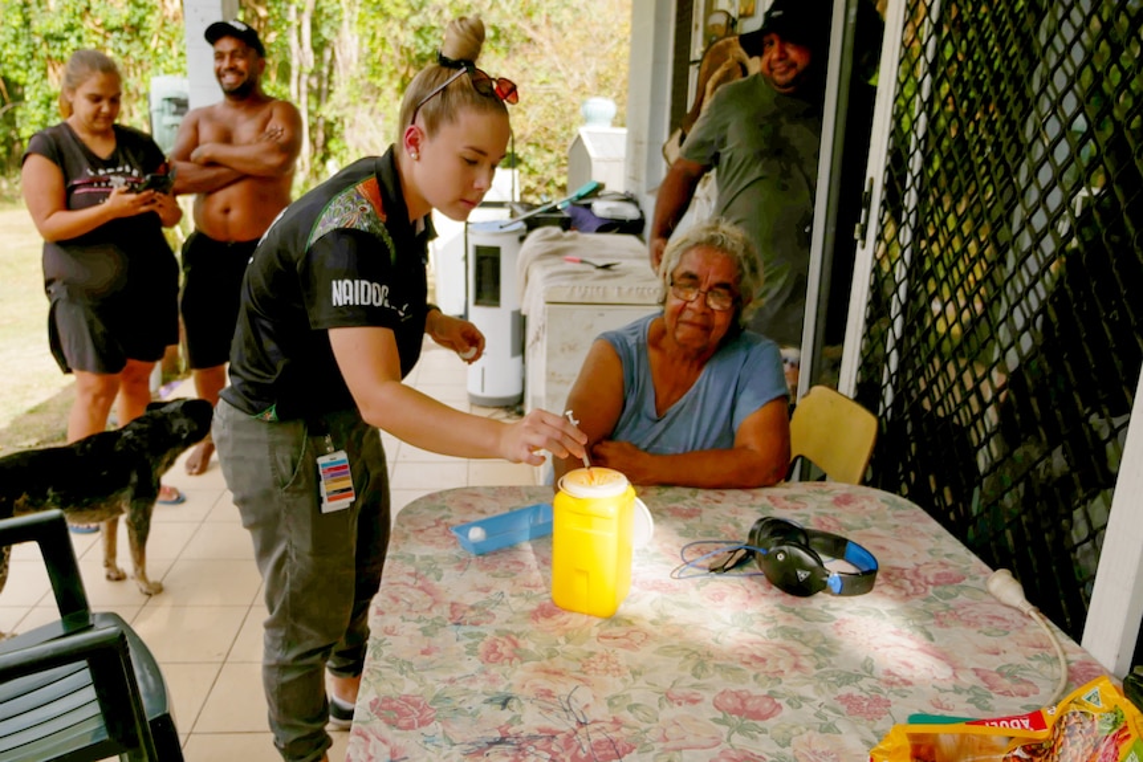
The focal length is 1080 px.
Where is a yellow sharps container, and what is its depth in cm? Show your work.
Location: (592, 541)
Endpoints: (588, 612), (596, 468)
Apparent size = √((596 − 588)² + (612 − 468)²) = 144 px
True size ≈ 19.4 cm
Distance = focal length × true size ÷ apparent size = 1080 × 19.4 ÷ 144 = 145.5 cm
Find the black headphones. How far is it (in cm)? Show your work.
Location: (805, 559)
Endpoints: (751, 541), (874, 579)
Apparent size = √((874 − 751)² + (579 − 541)²) = 129 px
True size ≈ 18.7 cm
Distance = focal length × true size ÷ apparent size = 1080 × 18.7 ÷ 129 = 156.6 cm
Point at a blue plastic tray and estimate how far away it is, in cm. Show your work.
Location: (507, 529)
Endpoints: (458, 540), (550, 516)
Apparent size = √((550 − 458)² + (540 − 516)²) = 95 px
True size ≈ 15.0 cm
Distance = focal length × true size ÷ apparent size = 1080 × 15.0 ÷ 95 = 170.5 cm
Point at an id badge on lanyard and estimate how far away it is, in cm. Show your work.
Location: (334, 479)
Endpoints: (328, 435), (337, 509)
Apparent size = √((337 − 328)² + (509 − 435)²) = 75 px
True size ≈ 13.1 cm
Distance = focal length × true size ÷ apparent size = 1080 × 13.1 ÷ 75 = 188.6 cm
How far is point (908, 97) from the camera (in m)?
2.42
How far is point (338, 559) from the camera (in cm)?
193.8
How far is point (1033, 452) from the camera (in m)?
1.99
